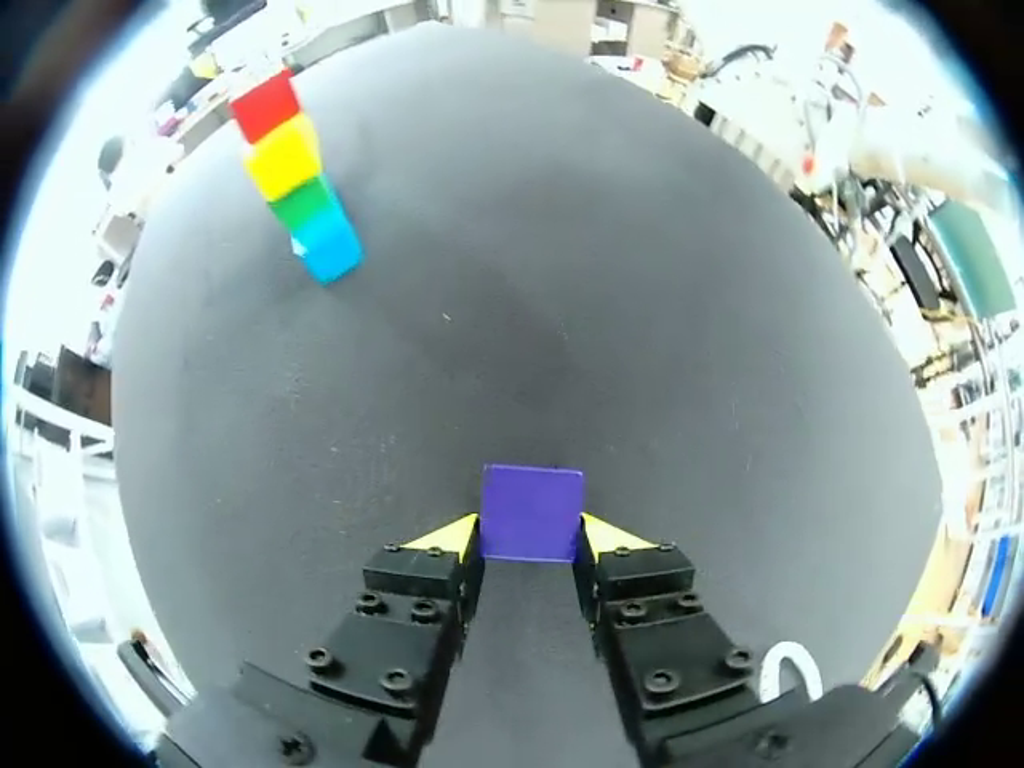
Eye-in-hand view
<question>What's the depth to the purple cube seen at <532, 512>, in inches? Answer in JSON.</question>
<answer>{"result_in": 3.7}</answer>
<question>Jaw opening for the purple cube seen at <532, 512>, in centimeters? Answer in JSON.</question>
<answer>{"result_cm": 3.0}</answer>
